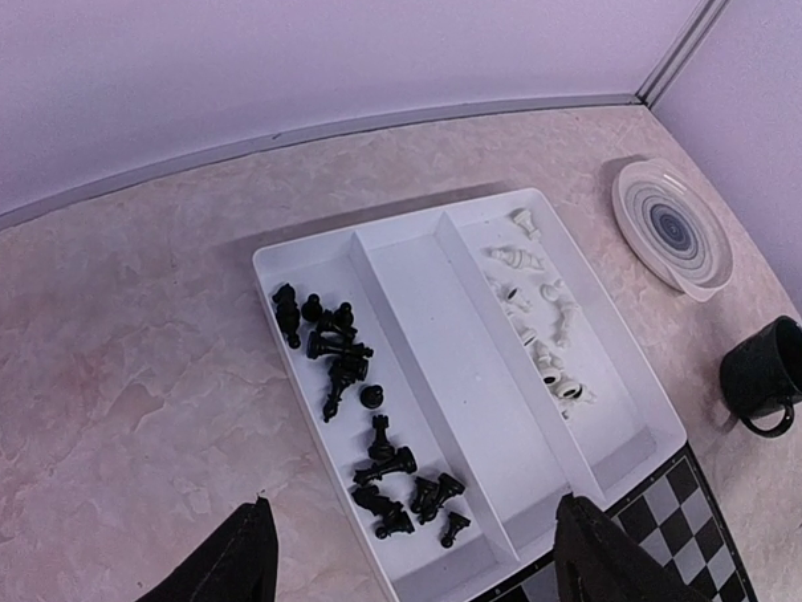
How much more forward travel do the fingers need to be level with the white three-compartment tray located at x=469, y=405? approximately 0.203 m
What is the projected distance from the fingertips to the black mug along the approach direction? approximately 0.215 m
The gripper must shift which way to line up with the white three-compartment tray, left or right? right
If the gripper were to line up with the black mug, would it shift left or right? right
